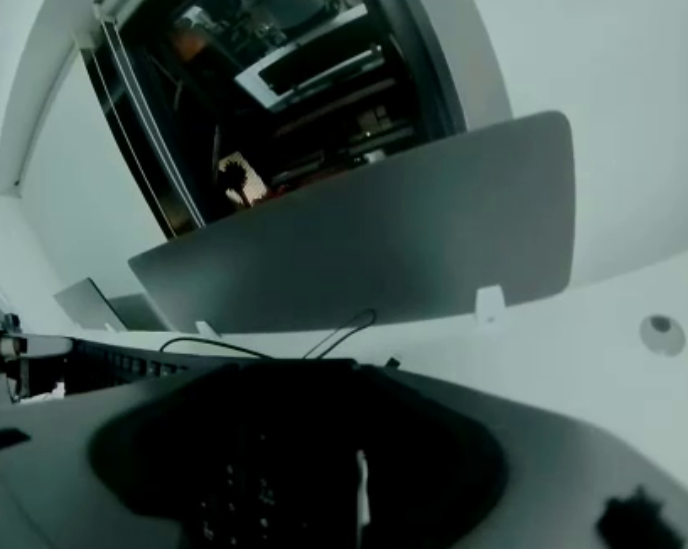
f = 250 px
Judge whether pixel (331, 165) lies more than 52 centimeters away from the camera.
yes

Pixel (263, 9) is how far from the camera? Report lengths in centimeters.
44.9

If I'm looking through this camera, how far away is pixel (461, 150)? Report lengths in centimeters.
24.2

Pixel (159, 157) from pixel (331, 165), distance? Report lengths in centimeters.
63.1

